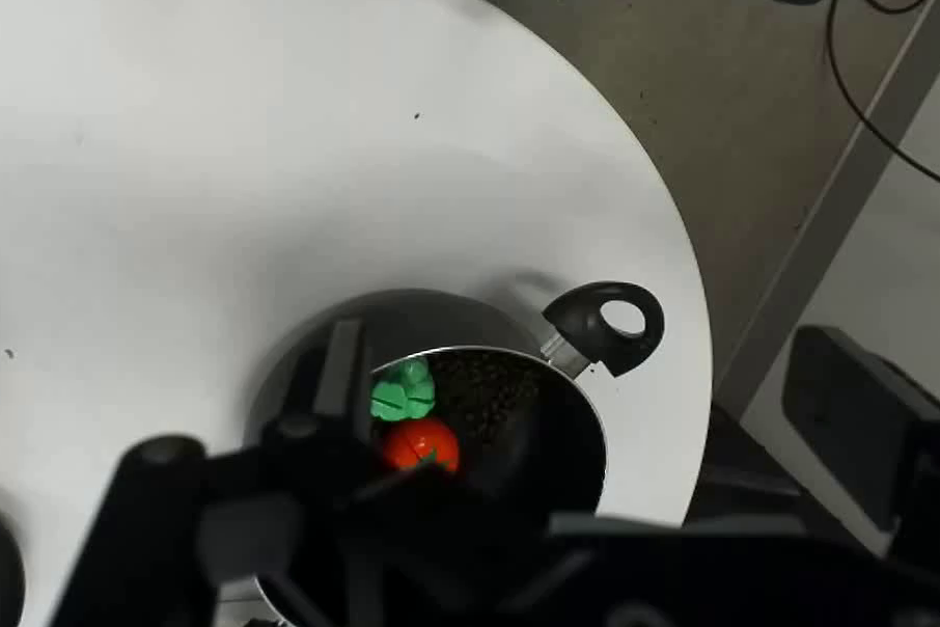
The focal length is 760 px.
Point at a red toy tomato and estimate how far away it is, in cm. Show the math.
Position in the image: (420, 438)
Edge pixels: (383, 440), (458, 446)
Apparent size = sqrt((458 - 383)**2 + (446 - 440)**2) = 75 px
Actual size ~ 5.6 cm
Distance from the camera = focal length * actual size / apparent size = 760 * 5.6 / 75 = 56.7 cm
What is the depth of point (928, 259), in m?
1.557
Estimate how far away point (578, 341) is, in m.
0.472
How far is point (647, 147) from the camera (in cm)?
154.8
